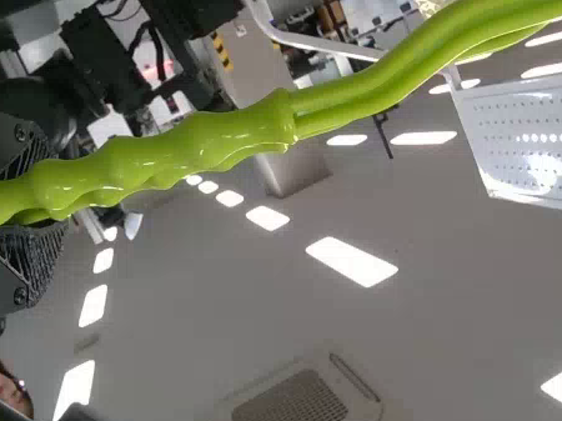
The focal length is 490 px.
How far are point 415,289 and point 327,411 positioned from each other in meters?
0.95

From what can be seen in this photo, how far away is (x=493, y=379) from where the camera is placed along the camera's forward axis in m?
2.11

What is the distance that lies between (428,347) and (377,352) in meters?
0.25

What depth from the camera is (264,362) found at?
2792 millimetres

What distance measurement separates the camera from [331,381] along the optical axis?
2439 mm

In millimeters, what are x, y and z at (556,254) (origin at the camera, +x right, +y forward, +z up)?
(1424, 2684, -228)

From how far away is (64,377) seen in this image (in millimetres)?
3556

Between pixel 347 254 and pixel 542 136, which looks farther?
pixel 347 254

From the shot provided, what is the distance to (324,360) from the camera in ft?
8.53

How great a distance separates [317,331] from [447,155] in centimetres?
224.5

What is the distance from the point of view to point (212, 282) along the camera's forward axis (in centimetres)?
398.3

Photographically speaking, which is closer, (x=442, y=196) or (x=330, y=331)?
(x=330, y=331)

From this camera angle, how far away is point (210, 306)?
363.8cm

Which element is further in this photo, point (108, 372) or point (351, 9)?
point (351, 9)

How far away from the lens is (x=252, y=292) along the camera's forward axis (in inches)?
141.24

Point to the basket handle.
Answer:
(209, 144)

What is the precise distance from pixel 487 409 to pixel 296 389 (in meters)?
0.89

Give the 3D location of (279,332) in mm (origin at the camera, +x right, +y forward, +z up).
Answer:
(-16, 3001, -747)
